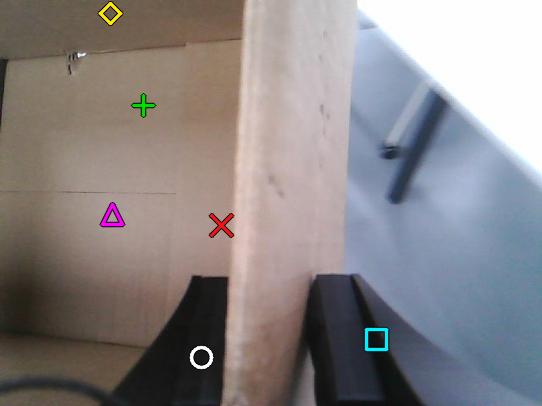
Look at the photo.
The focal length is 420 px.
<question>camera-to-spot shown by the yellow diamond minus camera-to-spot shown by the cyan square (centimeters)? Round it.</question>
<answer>~26 centimetres</answer>
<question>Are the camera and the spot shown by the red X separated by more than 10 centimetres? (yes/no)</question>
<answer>yes</answer>
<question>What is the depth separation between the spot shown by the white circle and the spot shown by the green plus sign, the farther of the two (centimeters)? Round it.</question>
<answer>~27 centimetres</answer>
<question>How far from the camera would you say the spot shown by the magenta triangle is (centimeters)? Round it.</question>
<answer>~33 centimetres</answer>
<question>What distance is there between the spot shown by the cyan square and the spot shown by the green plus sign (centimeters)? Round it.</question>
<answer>~32 centimetres</answer>
